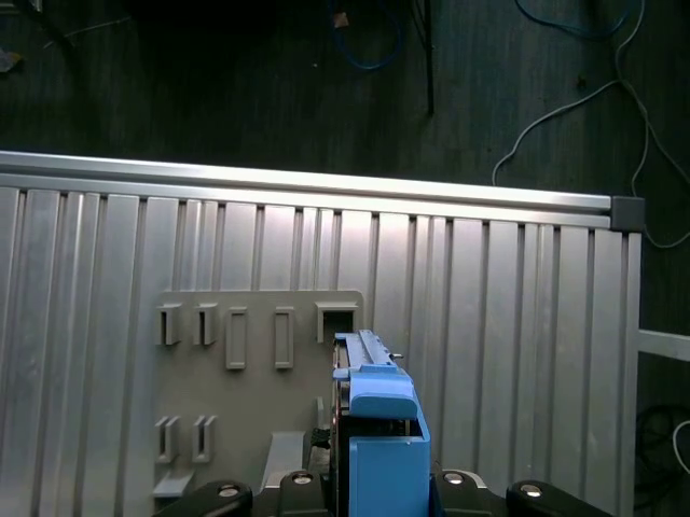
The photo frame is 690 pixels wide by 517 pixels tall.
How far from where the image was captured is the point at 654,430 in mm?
1348

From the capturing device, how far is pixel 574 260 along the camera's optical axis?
46.0cm

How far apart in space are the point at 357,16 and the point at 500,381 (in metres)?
1.259

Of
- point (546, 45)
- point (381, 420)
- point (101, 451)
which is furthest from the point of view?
point (546, 45)

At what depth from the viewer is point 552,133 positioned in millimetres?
1359

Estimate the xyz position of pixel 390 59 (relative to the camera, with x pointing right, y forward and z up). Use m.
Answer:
(0.142, 1.326, 0.639)

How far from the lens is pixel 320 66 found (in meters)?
1.309

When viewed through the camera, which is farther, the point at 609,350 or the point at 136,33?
the point at 136,33

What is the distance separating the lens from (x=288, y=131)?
1293 millimetres

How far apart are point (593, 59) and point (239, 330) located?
1.520 metres

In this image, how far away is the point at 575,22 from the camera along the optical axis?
4.542 feet

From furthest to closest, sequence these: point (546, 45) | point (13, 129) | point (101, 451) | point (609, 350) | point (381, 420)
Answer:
point (546, 45)
point (13, 129)
point (609, 350)
point (101, 451)
point (381, 420)

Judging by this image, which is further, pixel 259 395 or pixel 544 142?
pixel 544 142

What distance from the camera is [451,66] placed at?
1.341m

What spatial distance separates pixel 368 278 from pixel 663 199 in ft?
4.597

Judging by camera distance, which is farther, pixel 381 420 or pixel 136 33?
pixel 136 33

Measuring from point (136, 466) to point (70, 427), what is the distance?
0.076 metres

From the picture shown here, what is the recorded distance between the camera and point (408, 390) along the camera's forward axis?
4.38 inches

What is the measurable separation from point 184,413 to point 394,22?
4.347 ft

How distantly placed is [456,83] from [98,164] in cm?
118.8

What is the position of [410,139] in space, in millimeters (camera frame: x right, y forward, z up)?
(201, 1321, 386)

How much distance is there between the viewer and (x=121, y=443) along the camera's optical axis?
41.9 centimetres

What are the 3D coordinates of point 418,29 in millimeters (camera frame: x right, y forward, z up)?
(231, 1331, 738)
